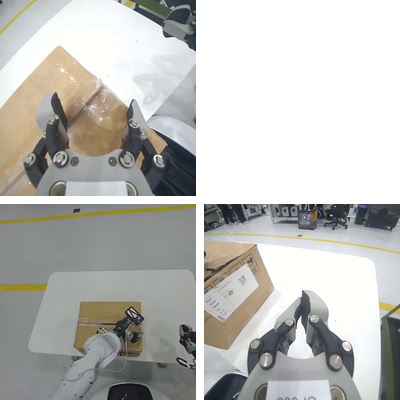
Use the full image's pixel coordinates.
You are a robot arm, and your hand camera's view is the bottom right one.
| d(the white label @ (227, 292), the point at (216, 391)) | 22.8 in |
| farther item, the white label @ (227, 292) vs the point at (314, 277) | The point at (314, 277) |
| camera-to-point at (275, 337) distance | 2.9 in |
